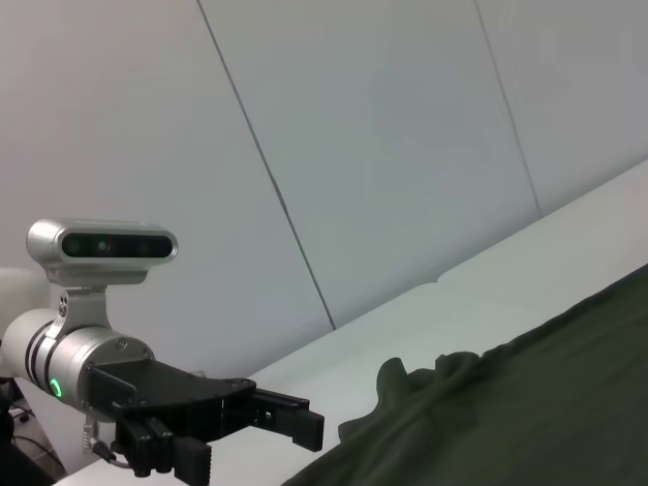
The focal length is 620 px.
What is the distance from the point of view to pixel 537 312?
68.7cm

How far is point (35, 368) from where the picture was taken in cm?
41.2

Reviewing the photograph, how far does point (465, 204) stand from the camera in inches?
38.20

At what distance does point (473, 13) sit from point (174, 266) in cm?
56.5

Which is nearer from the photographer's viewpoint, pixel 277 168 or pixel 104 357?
pixel 104 357

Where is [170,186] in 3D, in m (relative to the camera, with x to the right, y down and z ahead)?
(-0.197, -0.072, 0.808)

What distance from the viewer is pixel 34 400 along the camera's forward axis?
2.551 ft

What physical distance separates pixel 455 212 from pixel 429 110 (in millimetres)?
161

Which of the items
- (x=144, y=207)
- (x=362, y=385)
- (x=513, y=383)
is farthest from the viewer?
(x=144, y=207)

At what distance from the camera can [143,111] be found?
78.5cm

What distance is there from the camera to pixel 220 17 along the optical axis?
80.4cm

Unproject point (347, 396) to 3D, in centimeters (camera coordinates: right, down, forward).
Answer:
(2.6, 16.7, 68.1)

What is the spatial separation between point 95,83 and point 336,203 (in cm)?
34.7

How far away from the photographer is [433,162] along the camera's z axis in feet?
3.084

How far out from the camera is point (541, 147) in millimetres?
1004

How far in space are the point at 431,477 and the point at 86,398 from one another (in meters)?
0.261

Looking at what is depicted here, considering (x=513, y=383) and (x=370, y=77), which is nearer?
(x=513, y=383)

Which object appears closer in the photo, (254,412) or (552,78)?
(254,412)

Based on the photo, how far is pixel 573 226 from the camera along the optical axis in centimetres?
89.9

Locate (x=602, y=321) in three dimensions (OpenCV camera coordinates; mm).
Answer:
(267, 75, 604)

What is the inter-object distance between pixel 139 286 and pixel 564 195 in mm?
686

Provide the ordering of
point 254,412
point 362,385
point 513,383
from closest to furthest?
point 254,412 < point 513,383 < point 362,385

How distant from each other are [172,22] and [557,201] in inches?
25.78
